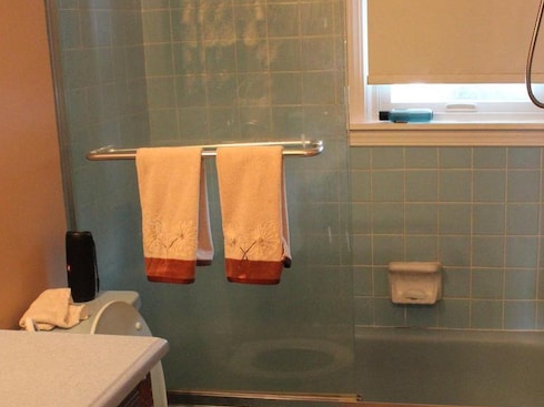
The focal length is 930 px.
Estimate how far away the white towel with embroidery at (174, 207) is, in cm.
250.2
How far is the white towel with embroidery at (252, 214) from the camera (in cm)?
243.9
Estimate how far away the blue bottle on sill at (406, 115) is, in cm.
316.0
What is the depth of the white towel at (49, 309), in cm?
227.0
